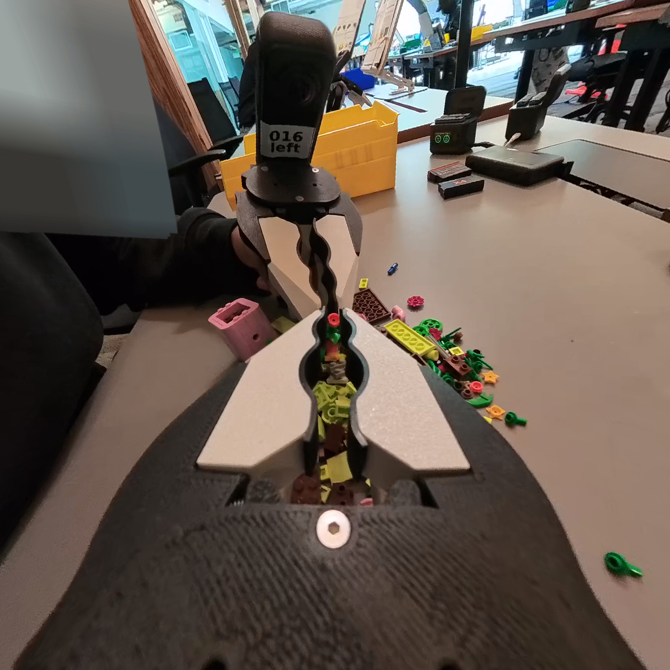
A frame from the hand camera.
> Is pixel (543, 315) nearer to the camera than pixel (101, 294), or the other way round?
pixel (543, 315)
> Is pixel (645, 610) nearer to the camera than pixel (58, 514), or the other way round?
pixel (645, 610)
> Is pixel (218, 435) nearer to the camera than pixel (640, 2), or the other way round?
pixel (218, 435)
